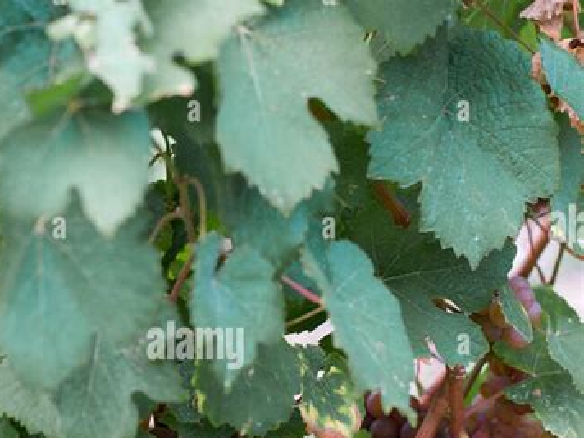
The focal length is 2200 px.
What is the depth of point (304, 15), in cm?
112.8
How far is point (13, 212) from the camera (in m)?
1.00
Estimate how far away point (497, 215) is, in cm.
121.6
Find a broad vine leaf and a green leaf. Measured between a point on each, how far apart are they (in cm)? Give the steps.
Broad vine leaf: at (466, 138), depth ≈ 122.7 cm
Green leaf: at (287, 89), depth ≈ 109.3 cm
Offset across the image ≈ 10.6 cm
Depth offset = 122.7 - 109.3 = 13.4 cm
Distance = √(offset across the image² + depth offset²) = √(10.6² + 13.4²) = 17.1 cm
